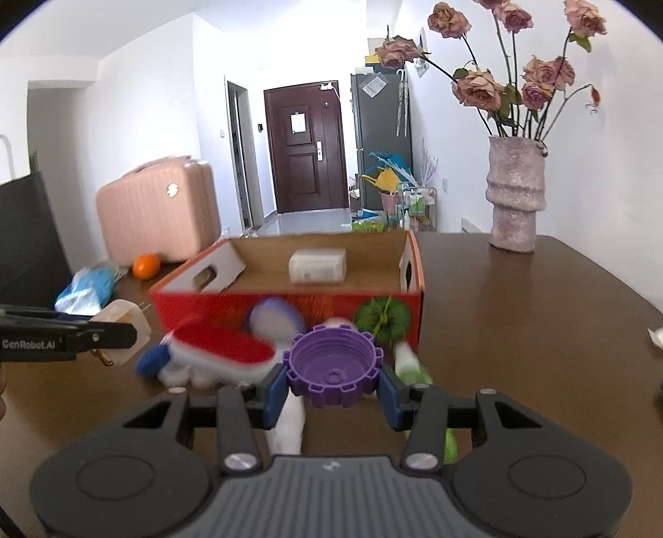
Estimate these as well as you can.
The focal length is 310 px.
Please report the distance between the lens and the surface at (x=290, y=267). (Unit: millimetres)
474 mm

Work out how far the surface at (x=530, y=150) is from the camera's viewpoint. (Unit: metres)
0.448 m

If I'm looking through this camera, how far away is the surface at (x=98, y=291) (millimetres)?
462 mm

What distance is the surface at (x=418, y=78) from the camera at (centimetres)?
196.3 cm

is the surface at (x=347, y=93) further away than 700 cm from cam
nope

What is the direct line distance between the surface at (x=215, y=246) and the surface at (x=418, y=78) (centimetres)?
242.5 cm

